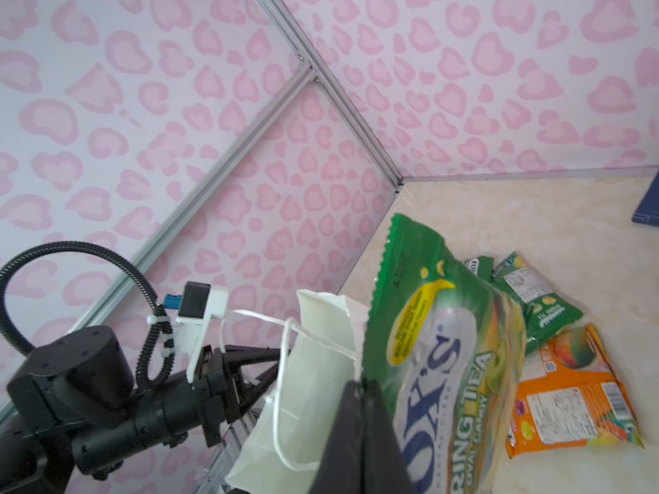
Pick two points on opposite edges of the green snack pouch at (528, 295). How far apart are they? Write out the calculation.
Real size ~ 13.9 cm
Opposite edges: (503, 260), (556, 334)
Size in pixels = sqrt((556 - 503)**2 + (334 - 260)**2) = 91 px
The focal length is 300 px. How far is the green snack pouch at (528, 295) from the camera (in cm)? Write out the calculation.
Depth = focal length * real size / size in pixels = 300 * 13.9 / 91 = 45.8 cm
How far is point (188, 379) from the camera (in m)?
0.304
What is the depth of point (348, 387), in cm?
8.8
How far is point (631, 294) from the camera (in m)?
0.400
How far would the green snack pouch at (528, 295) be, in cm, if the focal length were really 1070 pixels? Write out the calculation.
Depth = focal length * real size / size in pixels = 1070 * 13.9 / 91 = 163.4 cm
